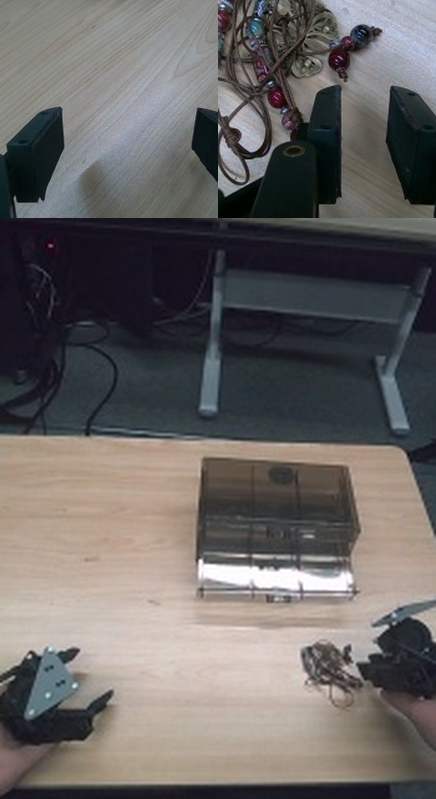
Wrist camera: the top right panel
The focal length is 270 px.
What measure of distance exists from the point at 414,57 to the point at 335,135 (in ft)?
0.225

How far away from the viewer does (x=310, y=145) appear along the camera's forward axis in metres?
0.074

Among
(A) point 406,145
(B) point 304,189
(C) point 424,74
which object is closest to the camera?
(B) point 304,189

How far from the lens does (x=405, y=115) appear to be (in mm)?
81

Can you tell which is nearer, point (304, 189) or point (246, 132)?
point (304, 189)

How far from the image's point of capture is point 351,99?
0.123m

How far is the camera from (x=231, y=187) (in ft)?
0.406

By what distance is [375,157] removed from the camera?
12.0 centimetres

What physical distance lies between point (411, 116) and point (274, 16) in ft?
0.262

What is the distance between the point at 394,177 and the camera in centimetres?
11.9

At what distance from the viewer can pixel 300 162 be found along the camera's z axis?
0.222ft

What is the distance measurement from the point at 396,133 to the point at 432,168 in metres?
0.018

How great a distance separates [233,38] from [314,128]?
0.246 feet

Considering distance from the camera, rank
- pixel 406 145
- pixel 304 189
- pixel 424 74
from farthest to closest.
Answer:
pixel 424 74, pixel 406 145, pixel 304 189

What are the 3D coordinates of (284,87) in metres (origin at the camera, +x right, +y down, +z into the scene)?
(-0.018, -0.009, 0.115)

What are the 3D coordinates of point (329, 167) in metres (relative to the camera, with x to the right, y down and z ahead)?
(0.001, 0.016, 0.075)

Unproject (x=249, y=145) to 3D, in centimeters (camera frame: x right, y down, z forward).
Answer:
(-3.5, 1.6, 12.5)

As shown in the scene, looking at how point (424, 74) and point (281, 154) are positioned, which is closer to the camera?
point (281, 154)

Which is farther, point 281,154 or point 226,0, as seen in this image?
point 226,0

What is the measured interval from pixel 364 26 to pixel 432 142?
0.065 m

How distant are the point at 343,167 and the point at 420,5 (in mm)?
84

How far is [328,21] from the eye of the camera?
12.5 centimetres

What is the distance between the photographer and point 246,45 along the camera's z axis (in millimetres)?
121
